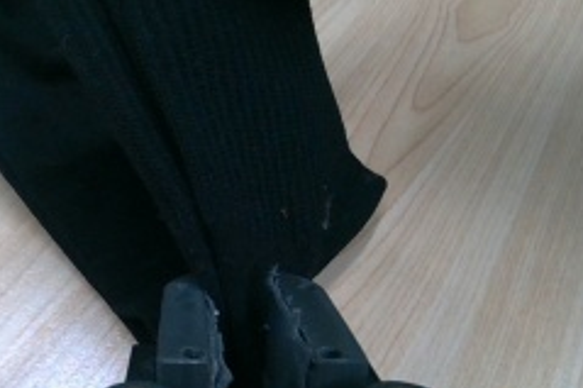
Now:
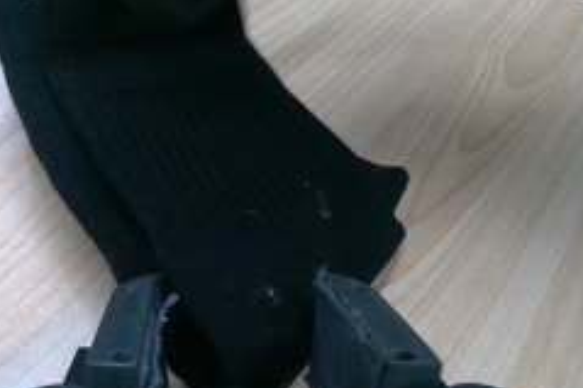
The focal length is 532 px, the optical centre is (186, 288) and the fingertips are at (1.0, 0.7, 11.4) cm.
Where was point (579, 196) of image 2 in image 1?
[531, 152]
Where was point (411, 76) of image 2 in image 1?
[362, 33]
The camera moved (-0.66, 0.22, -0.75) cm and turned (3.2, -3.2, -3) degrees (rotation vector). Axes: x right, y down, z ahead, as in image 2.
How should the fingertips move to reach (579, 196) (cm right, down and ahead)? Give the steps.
Match in image 1: (531, 152)
Lens distortion: small
With the camera's turn undone = (531, 152) rotated by (-3.2, 3.2, 3) degrees = (576, 198)
Disparity in x = 576 - 579 = -3 px, too small to triangulate
Depth by eye ≈ 19.6 cm
Right of the camera ≈ 14.7 cm
Down from the camera ≈ -3.4 cm
Offset = (right, down, depth) - fingertips = (14.7, -3.4, 19.6) - (1.0, 0.7, 11.4) = (13.7, -4.1, 8.2) cm
Between the fingers? no
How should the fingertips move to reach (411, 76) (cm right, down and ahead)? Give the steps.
Match in image 1: (362, 33)
Lens distortion: small
With the camera's turn undone = (362, 33) rotated by (-3.2, 3.2, 3) degrees = (403, 74)
Disparity in x = 403 - 411 = -8 px, too small to triangulate
Depth by eye ≈ 22.4 cm
Right of the camera = (x - centre x) × depth / focal length = (411 - 186) × 22.4 / 532 = 9.5 cm
Down from the camera = (y - centre y) × depth / focal length = (76 - 288) × 22.4 / 532 = -8.9 cm
Offset = (right, down, depth) - fingertips = (9.5, -8.9, 22.4) - (1.0, 0.7, 11.4) = (8.5, -9.6, 11.0) cm
Between the fingers? no
